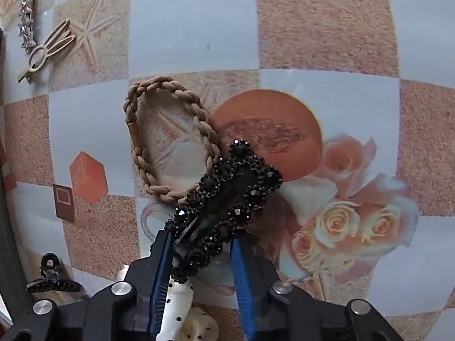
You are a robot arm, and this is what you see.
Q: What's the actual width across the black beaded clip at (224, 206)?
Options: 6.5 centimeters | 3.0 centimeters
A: 3.0 centimeters
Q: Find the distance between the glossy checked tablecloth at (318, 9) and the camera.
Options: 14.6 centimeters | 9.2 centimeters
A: 9.2 centimeters
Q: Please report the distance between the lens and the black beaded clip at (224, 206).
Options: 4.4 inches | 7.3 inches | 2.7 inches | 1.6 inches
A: 4.4 inches
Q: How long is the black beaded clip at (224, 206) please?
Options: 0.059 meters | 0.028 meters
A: 0.059 meters
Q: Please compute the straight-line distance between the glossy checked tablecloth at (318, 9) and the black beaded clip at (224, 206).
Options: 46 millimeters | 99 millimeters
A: 99 millimeters
